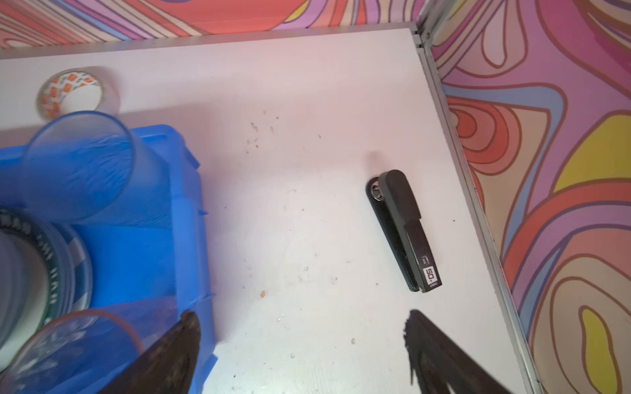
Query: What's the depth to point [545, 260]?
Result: ~31.7 centimetres
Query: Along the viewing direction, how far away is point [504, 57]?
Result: ~33.4 centimetres
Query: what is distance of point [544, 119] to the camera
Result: ~29.6 centimetres
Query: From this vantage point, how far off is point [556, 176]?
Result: ~29.2 centimetres
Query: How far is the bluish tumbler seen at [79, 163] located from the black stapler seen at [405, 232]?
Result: ~34.2 centimetres
